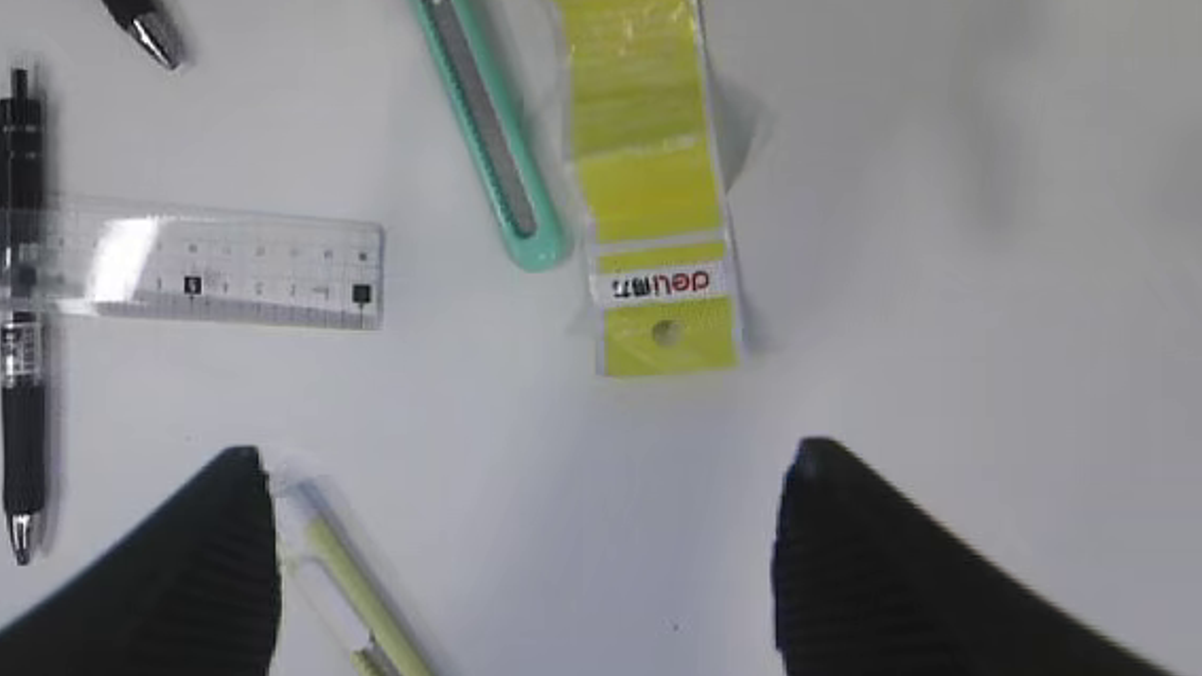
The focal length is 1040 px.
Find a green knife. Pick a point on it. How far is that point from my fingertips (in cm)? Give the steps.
Where the fingertips would meet: at (517, 473), depth ≈ 12.1 cm
Green knife: at (463, 60), depth ≈ 27.7 cm
Forward = object depth - fingertip depth = 27.7 - 12.1 = 15.6 cm
Right of the fingertips ≈ -1.6 cm
Down from the fingertips ≈ -7.7 cm
Straight-line distance = √(forward² + right² + down²) = √(15.6² + (-1.6)² + (-7.7)²) = 17.5 cm
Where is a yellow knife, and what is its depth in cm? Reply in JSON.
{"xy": [389, 655], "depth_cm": 28.9}
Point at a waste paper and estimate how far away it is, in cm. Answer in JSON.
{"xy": [634, 83], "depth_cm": 26.8}
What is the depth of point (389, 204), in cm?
29.2
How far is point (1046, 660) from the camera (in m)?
0.074
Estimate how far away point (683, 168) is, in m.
0.260
